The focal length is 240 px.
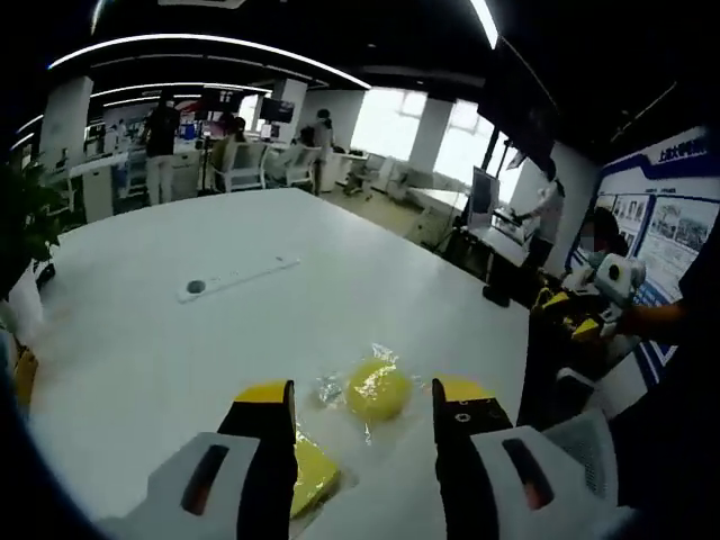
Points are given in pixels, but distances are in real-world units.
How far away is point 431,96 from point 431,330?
18.129 ft

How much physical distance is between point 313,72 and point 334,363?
21.674 feet

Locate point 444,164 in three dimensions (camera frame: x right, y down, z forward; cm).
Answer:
(166.7, -218.9, 441.7)

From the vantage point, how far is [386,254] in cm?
71.4

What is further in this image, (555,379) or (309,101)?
(309,101)

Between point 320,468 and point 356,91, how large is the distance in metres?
6.747

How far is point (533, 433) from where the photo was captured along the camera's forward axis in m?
0.046

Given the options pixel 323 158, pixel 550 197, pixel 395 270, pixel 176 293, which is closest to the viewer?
pixel 176 293

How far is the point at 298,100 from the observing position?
5.305 m

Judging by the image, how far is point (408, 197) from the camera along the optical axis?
491.2 cm

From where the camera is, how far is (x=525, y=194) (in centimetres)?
353.8

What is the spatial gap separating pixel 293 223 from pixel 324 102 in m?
6.600

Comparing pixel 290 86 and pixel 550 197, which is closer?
pixel 550 197

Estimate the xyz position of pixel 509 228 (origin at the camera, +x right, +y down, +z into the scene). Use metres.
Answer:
(1.161, -0.332, 1.646)

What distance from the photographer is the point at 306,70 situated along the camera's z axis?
420.1 cm

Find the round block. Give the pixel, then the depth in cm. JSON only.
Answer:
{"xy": [377, 389], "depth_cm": 27.1}

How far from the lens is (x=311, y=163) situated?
2.956 meters

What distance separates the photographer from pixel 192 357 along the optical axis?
0.851 feet
